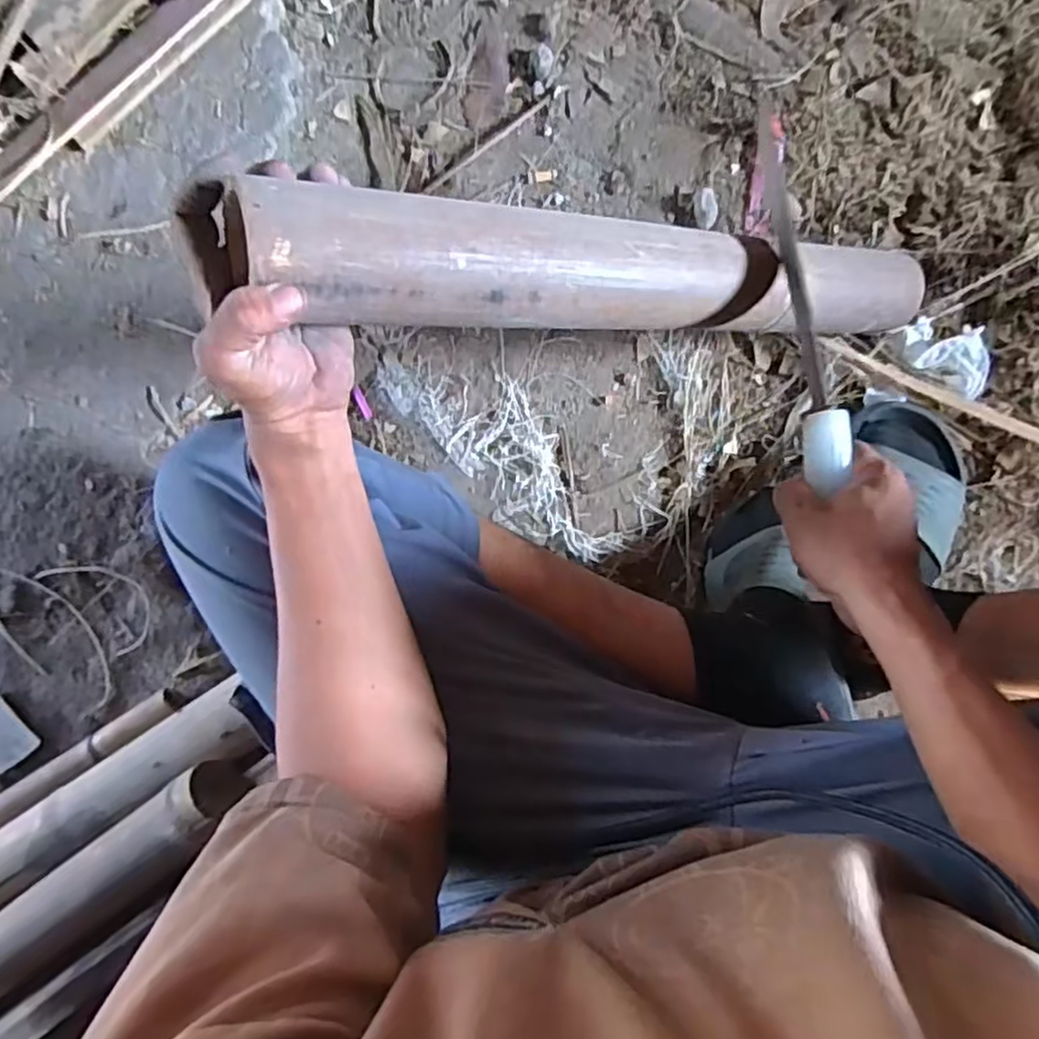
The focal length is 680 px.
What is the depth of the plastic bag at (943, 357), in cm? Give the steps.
Opposite edges: (895, 355), (990, 355)
Actual size: about 9.2 cm
Size in the image = 990 - 895 = 95 px
Distance = focal length * actual size / size in the image = 680 * 9.2 / 95 = 65.9 cm
